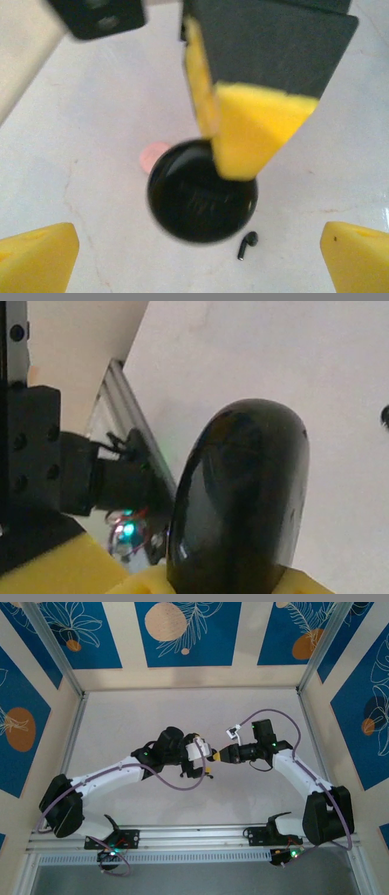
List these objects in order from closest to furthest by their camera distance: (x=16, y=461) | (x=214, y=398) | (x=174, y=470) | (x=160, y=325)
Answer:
(x=16, y=461) → (x=214, y=398) → (x=174, y=470) → (x=160, y=325)

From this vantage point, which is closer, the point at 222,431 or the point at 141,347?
the point at 222,431

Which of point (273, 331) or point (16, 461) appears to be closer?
point (16, 461)

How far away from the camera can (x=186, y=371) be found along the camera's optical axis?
0.542m

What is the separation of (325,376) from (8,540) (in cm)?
25.2

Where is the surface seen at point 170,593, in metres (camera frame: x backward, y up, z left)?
(-0.082, -0.026, 0.004)

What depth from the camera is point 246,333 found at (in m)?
0.441

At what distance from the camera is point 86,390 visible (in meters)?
0.817

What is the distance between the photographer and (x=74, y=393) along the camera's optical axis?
0.815m

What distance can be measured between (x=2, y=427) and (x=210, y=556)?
0.113 m

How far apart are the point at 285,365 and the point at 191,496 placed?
32.3 cm

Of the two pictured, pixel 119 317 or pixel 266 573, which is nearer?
pixel 266 573

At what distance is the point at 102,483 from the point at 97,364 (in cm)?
34.4

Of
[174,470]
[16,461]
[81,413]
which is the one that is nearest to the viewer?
[16,461]

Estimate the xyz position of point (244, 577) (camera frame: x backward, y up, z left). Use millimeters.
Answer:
(-75, -21, -8)

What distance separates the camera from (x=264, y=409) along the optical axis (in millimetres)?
85

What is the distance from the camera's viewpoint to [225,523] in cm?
7.3

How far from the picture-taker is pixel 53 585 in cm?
14.7

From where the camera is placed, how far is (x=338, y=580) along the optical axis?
296 millimetres

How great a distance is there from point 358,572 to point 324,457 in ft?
0.270

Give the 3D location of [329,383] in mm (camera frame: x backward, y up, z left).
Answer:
(-331, 47, -100)

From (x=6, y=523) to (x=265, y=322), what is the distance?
31.4cm

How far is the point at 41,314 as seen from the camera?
721 millimetres
